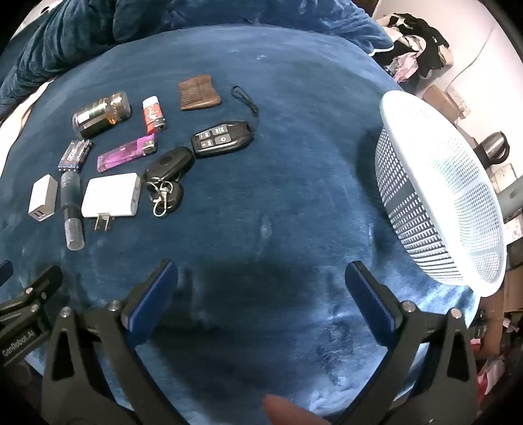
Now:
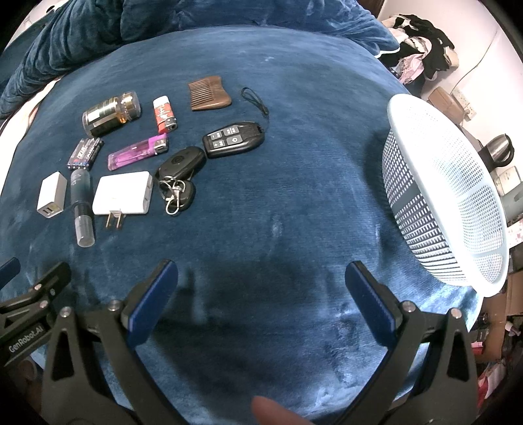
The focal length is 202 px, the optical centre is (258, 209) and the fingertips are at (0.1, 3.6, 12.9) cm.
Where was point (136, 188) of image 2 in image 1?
[124, 189]
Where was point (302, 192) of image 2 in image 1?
[291, 191]
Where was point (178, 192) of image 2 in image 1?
[166, 193]
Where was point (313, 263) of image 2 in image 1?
[304, 264]
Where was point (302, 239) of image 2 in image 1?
[292, 239]
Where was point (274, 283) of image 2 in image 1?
[263, 286]
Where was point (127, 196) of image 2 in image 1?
[115, 199]
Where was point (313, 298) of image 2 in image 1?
[303, 301]
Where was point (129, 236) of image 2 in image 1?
[117, 238]
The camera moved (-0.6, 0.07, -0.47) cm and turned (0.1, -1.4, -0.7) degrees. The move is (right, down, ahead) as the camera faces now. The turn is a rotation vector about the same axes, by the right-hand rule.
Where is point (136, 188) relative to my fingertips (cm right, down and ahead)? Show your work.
Same point in image 1: (124, 189)
Lens distortion: too large to triangulate
Depth by eye ≈ 16.5 cm
Right of the camera ≈ -11.5 cm
Down from the camera ≈ -2.0 cm
Offset = (right, down, depth) - fingertips = (-11.5, -2.0, 16.5) - (0.1, 3.6, 12.9) = (-11.6, -5.6, 3.6) cm
Between the fingers? no
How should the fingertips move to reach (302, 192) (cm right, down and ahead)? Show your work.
Same point in image 1: (291, 191)
Lens distortion: small
With the camera's turn undone = (291, 191) rotated by (-0.1, 1.4, 0.7) degrees = (296, 192)
Parallax in x = 296 - 302 = -6 px, too small to triangulate
Depth by eye ≈ 18.8 cm
Right of the camera = (x - centre x) × depth / focal length = (302 - 258) × 18.8 / 202 = 4.1 cm
Down from the camera = (y - centre y) × depth / focal length = (192 - 209) × 18.8 / 202 = -1.6 cm
Offset = (right, down, depth) - fingertips = (4.1, -1.6, 18.8) - (0.1, 3.6, 12.9) = (4.0, -5.2, 5.9) cm
Between the fingers? no
